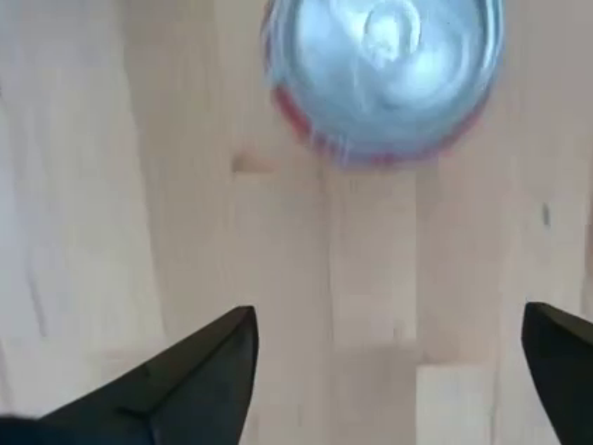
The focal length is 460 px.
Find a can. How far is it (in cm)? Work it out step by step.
Location: (384, 63)
Opposite edges: (270, 82), (492, 82)
Apparent size = 492 - 270 = 222 px
Real size ≈ 10.7 cm
Distance = focal length × real size / apparent size = 460 × 10.7 / 222 = 22.2 cm
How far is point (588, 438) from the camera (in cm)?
8.4
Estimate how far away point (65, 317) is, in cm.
25.0
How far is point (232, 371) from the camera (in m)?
0.085
